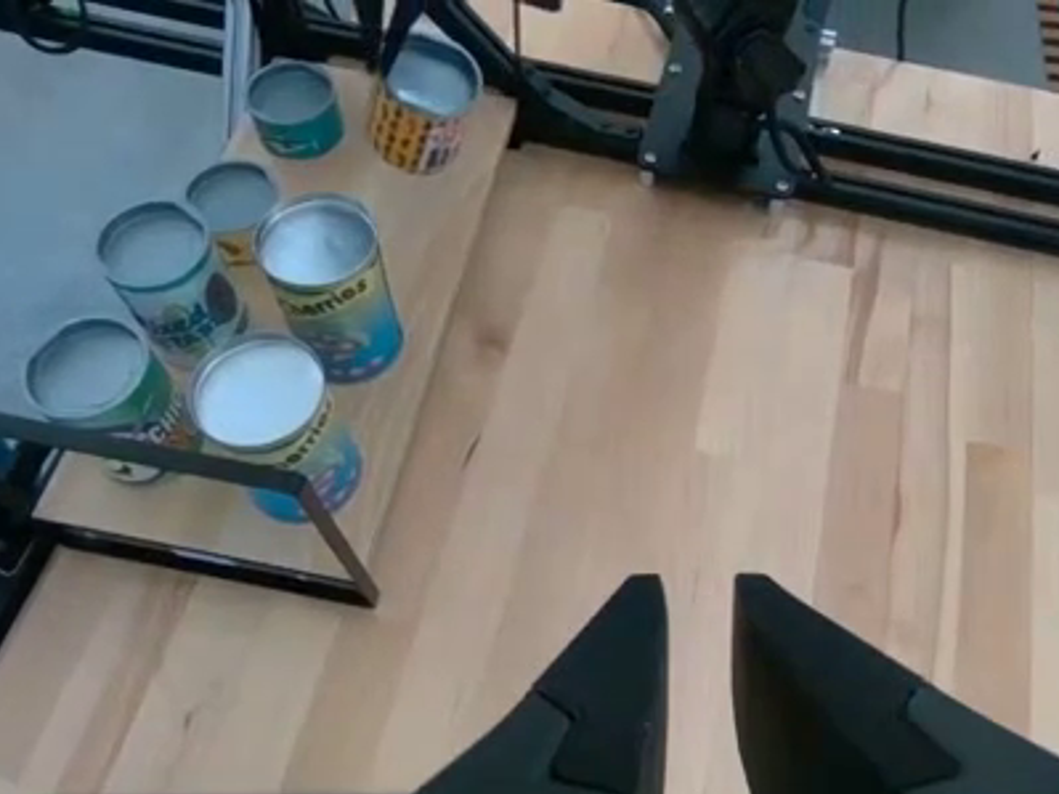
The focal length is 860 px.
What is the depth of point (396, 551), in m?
0.550
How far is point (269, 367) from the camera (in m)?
0.442
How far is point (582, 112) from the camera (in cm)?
69.1
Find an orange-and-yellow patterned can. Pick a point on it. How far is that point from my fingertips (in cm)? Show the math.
Where the fingertips would meet: pixel (691, 619), depth ≈ 10.9 cm
Orange-and-yellow patterned can: pixel (431, 83), depth ≈ 58.6 cm
Forward = object depth - fingertip depth = 58.6 - 10.9 = 47.7 cm
Right of the fingertips ≈ -13.2 cm
Down from the fingertips ≈ -28.6 cm
Total distance = √(forward² + right² + down²) = √(47.7² + (-13.2)² + (-28.6)²) = 57.2 cm
